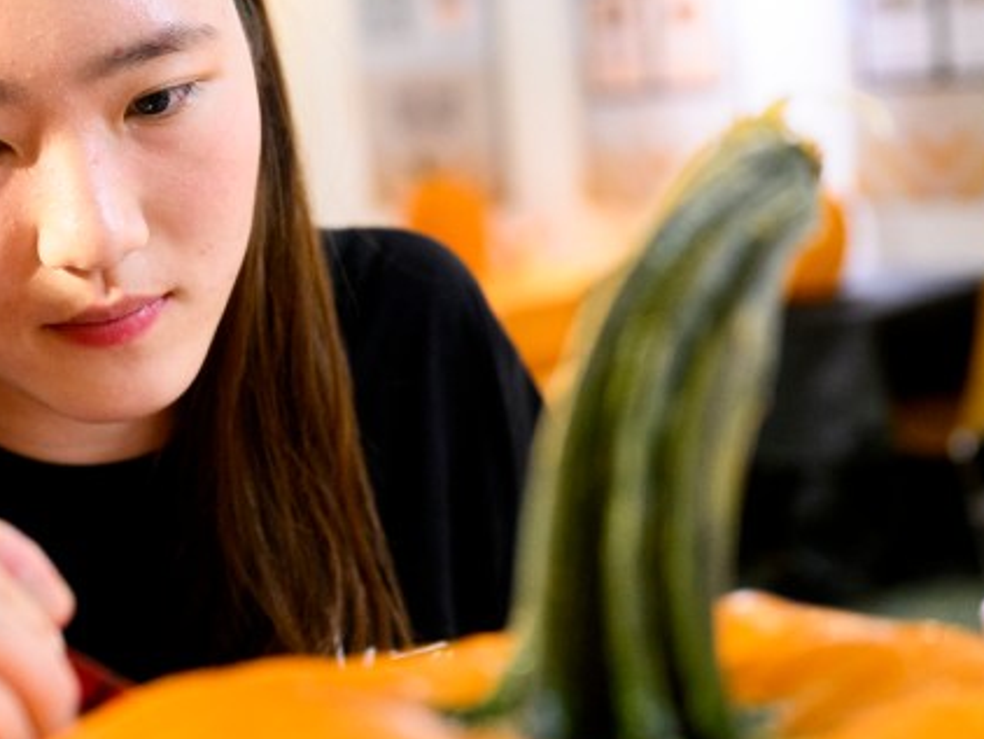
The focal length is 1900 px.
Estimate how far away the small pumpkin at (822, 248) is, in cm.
543.0
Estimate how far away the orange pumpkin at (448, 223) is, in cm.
608.2
